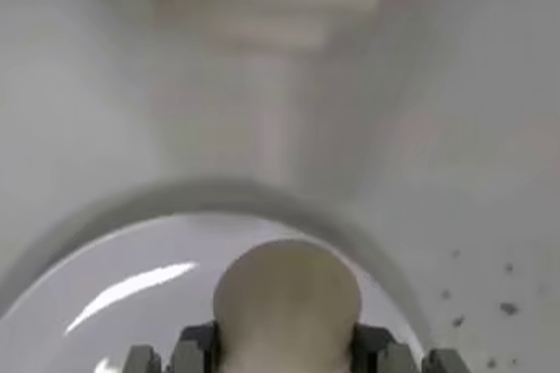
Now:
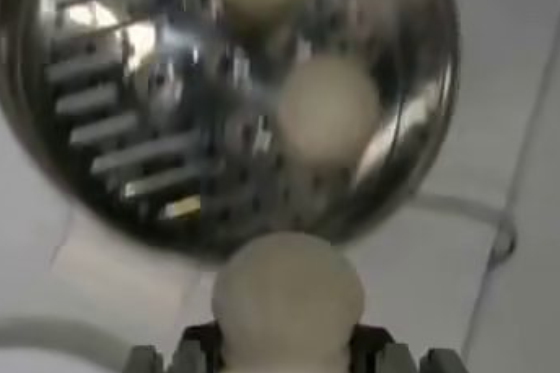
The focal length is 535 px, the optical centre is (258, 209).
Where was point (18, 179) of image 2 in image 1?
[49, 37]
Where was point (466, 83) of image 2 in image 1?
out of view
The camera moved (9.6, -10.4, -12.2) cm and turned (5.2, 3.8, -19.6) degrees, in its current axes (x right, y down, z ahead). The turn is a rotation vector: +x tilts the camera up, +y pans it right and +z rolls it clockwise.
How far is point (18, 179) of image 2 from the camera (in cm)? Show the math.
Match in image 1: (49, 37)
Lens distortion: small
Corrected for the turn = (49, 37) rotated by (-5.2, -3.8, 19.6) degrees = (77, 20)
Disparity in y = 20 - 179 = -159 px
Pixels from centre = 20 - 209 = -189 px
Depth = (focal length · move down - pixels from centre · move ahead) / disparity = (535 · (-10.4) - (-189) · (-12.2)) / (-159) = (-5564 - 2305.8) / (-159) = -7869.8 / (-159) = 49.5 cm
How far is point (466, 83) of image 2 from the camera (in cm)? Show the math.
Match in image 1: out of view, so can't triangulate
Depth by eye ≈ 60.8 cm
